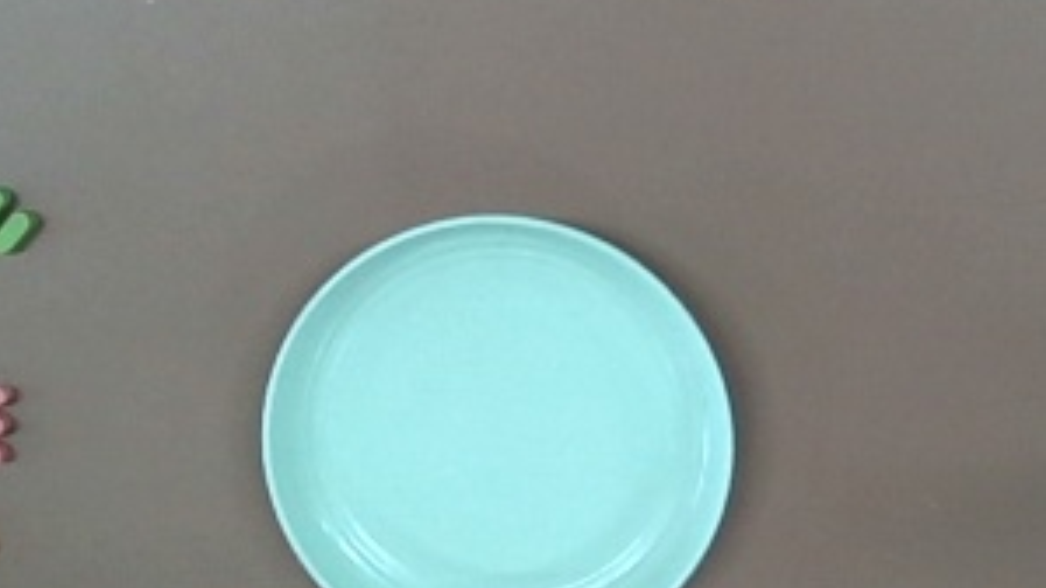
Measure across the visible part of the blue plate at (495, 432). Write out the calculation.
Actual size ≈ 19.9 cm
Edges: (264, 442), (732, 442)
Size in pixels = 732 − 264 = 468 px
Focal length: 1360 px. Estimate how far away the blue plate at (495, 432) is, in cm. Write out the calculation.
Depth = focal length × actual size ÷ size in pixels = 1360 × 19.9 ÷ 468 = 57.8 cm
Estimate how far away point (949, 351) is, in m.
0.588
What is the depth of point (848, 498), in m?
0.601
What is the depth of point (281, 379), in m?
0.569
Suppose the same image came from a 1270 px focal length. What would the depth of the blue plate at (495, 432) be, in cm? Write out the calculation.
Depth = focal length × actual size ÷ size in pixels = 1270 × 19.9 ÷ 468 = 54.0 cm
